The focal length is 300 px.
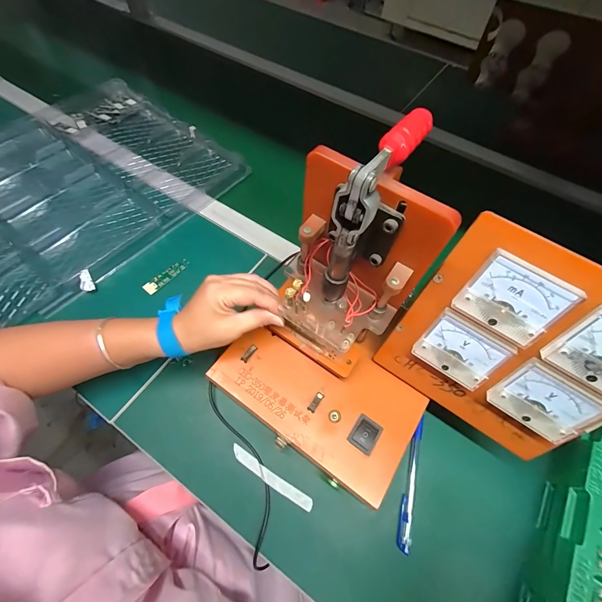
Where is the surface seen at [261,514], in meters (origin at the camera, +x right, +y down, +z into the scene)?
(-0.042, 0.225, 0.313)

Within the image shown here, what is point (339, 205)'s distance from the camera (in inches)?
7.49

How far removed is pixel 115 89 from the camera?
2.033 ft

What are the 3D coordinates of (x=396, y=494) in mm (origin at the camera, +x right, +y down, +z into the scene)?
(106, 214, 329)

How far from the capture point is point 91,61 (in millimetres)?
855

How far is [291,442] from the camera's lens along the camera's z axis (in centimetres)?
30.3

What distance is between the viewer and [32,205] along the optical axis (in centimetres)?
48.3

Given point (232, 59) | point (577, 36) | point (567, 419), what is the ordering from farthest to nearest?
point (232, 59) → point (577, 36) → point (567, 419)

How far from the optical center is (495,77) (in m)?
0.579

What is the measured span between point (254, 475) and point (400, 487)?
16.3 cm

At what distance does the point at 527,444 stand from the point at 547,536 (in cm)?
11.1

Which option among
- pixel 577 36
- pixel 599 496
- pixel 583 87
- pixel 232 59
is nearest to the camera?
pixel 599 496

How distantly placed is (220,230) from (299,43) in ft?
2.693

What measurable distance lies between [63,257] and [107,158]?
0.219m

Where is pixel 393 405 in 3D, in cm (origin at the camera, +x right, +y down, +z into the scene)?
(10.0, 11.3, 32.3)

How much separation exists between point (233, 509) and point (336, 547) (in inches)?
4.49

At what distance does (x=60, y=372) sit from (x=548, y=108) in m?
0.920

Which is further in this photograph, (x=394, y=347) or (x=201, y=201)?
(x=201, y=201)

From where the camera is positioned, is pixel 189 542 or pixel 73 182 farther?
pixel 73 182

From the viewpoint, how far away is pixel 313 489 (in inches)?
12.98

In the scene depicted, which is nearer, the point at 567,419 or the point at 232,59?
the point at 567,419

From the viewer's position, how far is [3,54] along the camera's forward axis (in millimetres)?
813

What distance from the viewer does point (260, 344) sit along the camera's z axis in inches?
13.68
